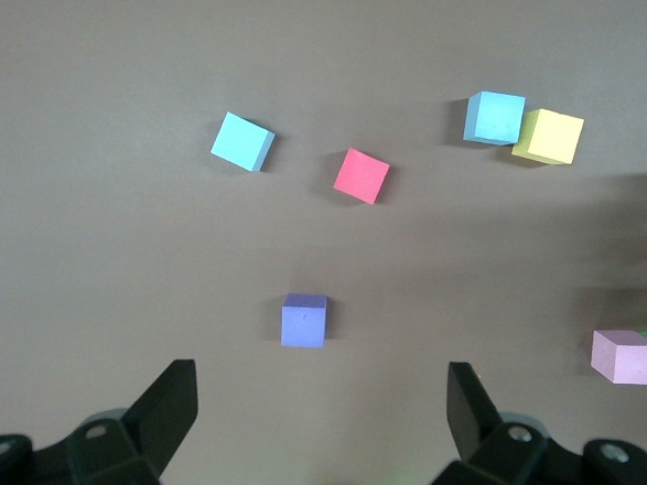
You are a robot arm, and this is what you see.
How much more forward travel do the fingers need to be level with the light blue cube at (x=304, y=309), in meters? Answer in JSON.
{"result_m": 0.431}
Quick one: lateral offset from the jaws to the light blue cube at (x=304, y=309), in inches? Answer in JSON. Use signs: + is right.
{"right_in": -2.0}
